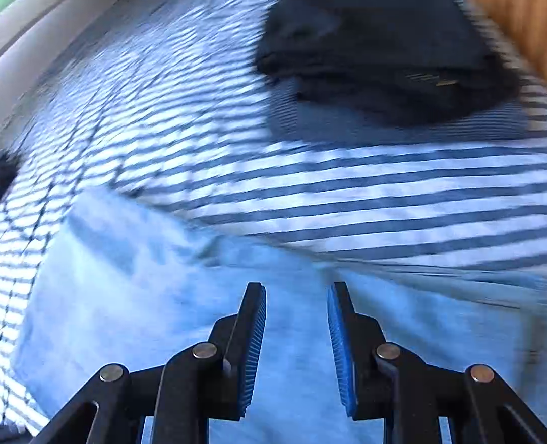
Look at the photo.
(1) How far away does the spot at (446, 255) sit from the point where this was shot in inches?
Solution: Roughly 7.7 in from the viewpoint.
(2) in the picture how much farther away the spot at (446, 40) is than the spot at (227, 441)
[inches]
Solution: Just about 1.4 in.
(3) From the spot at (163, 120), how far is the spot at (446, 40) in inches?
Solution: My estimate is 13.1 in.
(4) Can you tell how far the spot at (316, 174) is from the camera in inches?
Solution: Looks like 10.2 in.
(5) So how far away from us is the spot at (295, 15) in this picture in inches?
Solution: The camera is 10.2 in from the spot at (295, 15).
